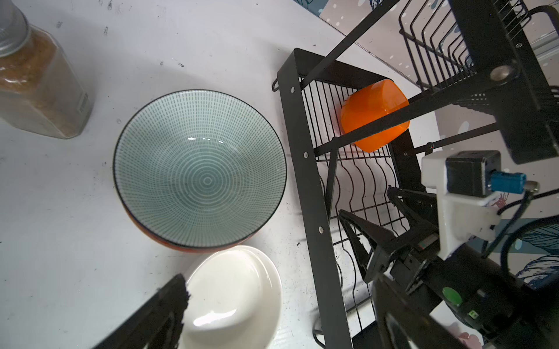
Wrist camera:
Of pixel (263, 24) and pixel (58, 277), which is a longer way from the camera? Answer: pixel (263, 24)
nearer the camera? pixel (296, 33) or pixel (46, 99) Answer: pixel (46, 99)
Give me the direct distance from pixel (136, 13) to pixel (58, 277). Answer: 29.6 cm
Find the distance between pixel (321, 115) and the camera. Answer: 38.4 cm
